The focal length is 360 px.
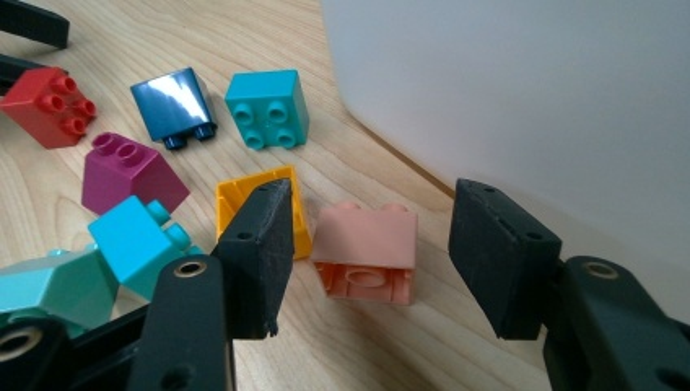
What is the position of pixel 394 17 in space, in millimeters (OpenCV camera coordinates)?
(15, -53, 105)

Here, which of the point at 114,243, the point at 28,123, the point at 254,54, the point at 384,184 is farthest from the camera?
the point at 254,54

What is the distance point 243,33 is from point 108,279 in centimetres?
19.1

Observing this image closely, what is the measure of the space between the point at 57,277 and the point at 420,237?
128 millimetres

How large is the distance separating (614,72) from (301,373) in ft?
0.38

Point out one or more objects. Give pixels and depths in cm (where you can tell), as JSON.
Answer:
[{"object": "salmon brick", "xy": [366, 251], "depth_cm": 10.6}, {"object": "orange brick", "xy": [236, 199]}]

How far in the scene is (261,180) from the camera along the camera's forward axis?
13.5cm

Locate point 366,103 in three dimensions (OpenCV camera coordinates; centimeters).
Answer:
(1.0, -3.9, 15.1)

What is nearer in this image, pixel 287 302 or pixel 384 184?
pixel 287 302

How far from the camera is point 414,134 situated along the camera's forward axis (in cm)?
13.6

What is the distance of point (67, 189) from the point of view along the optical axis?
0.595 ft

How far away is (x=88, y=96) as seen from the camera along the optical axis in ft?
0.76

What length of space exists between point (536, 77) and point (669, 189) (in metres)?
0.04

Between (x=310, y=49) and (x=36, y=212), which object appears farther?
(x=310, y=49)

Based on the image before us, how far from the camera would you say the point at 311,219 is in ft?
0.50

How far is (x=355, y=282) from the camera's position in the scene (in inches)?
4.69

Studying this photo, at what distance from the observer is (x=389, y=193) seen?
15.5 centimetres

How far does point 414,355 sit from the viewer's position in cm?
11.5
